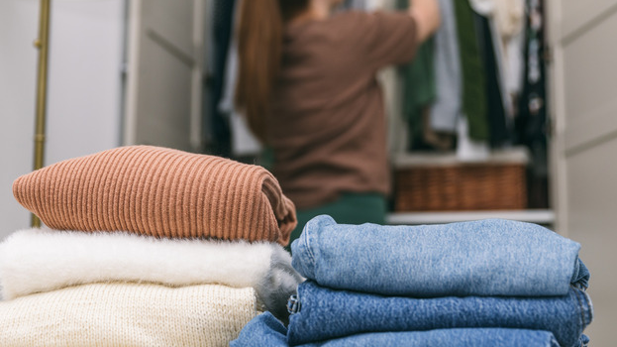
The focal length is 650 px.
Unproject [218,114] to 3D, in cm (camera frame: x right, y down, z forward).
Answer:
(-29, -19, 210)

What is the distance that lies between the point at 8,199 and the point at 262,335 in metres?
0.87

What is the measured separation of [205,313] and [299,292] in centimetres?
10

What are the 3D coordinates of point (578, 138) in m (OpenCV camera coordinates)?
(0.75, -0.10, 1.79)

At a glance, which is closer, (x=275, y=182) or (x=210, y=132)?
(x=275, y=182)

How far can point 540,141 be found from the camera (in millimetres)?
2023

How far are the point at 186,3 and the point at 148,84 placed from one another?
1.43ft

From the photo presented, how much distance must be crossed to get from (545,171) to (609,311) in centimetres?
62

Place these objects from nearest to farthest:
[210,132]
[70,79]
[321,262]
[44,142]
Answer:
1. [321,262]
2. [44,142]
3. [70,79]
4. [210,132]

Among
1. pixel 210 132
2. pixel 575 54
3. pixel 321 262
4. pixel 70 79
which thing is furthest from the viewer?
pixel 210 132

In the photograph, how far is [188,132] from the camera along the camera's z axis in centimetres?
208

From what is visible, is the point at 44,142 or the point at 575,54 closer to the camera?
the point at 44,142

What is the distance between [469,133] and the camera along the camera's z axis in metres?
1.86

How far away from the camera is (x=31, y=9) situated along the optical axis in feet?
4.30

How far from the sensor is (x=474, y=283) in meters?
0.50

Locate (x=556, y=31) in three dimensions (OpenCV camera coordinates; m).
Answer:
(0.74, -0.43, 1.94)

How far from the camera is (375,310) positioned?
0.52 m

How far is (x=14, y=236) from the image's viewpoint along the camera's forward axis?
662 millimetres

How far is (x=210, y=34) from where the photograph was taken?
2.20 m

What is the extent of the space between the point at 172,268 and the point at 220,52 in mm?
1547

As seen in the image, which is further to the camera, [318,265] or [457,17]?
[457,17]

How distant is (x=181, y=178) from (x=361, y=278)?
20 cm

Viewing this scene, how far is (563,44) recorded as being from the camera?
1.91 meters
